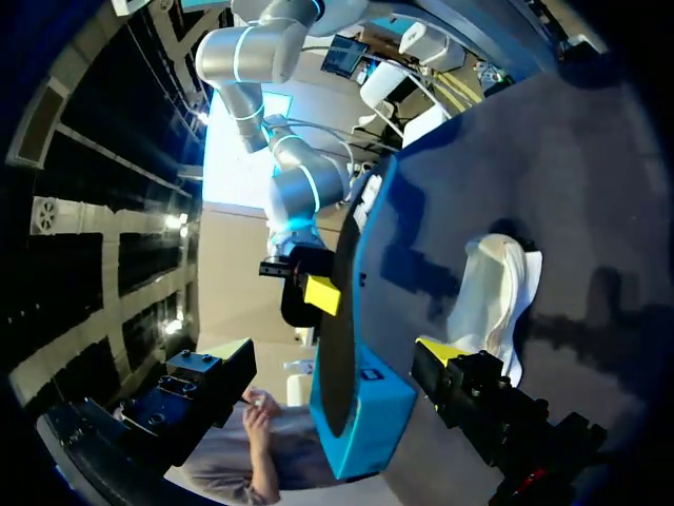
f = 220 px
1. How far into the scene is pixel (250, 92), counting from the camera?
About 39.2cm.
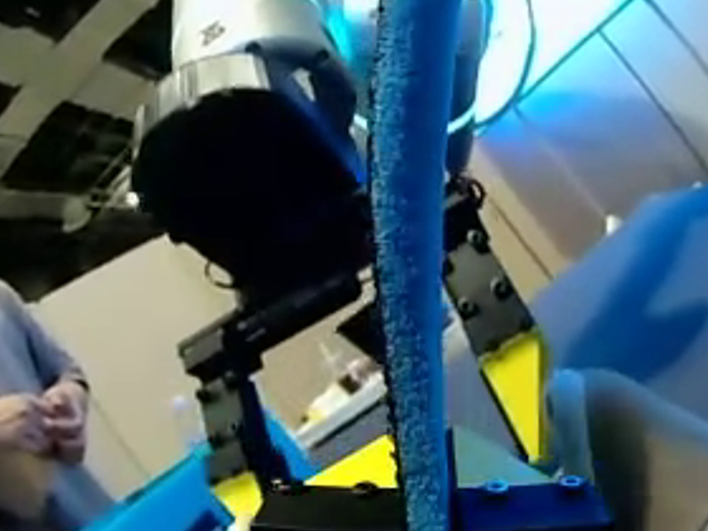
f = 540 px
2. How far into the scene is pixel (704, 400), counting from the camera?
About 24.4cm.
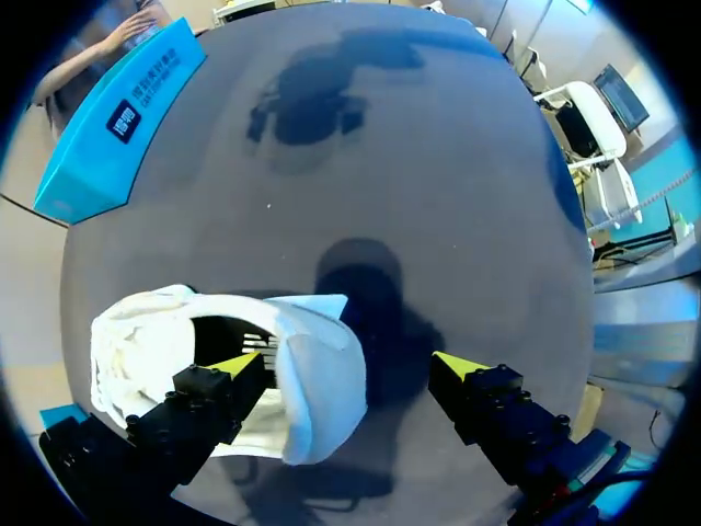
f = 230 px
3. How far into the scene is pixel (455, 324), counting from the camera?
About 17.6cm.
